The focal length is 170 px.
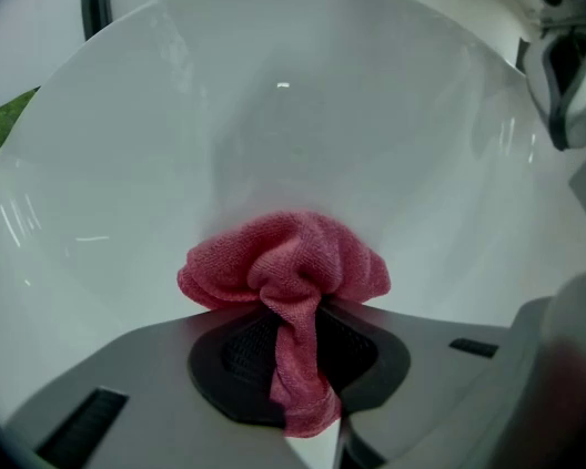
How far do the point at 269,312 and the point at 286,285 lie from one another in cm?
2.1

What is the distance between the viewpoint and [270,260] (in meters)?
0.085

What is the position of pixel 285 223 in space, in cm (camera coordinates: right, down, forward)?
(-0.4, -0.6, 8.5)

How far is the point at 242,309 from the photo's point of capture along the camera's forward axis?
0.285 ft

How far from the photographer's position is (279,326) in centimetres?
9.8

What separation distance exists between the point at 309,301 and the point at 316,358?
0.045 m

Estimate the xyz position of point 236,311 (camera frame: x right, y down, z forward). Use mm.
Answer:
(-30, 42, 85)

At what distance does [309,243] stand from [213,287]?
6.8cm

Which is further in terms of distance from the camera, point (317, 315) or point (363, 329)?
point (317, 315)

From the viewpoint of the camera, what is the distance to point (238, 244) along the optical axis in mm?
90

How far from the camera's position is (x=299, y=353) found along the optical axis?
0.321 feet

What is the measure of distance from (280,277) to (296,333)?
38mm

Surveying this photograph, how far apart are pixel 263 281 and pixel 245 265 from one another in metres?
0.014

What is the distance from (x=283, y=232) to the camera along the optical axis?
0.287 feet

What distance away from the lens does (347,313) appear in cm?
8.0

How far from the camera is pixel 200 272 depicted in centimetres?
9.4

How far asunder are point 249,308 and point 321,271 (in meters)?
0.045

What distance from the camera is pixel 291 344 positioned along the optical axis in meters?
0.098

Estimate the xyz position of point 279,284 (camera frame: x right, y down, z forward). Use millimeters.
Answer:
(-7, 26, 86)

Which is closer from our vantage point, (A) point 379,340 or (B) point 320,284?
(A) point 379,340
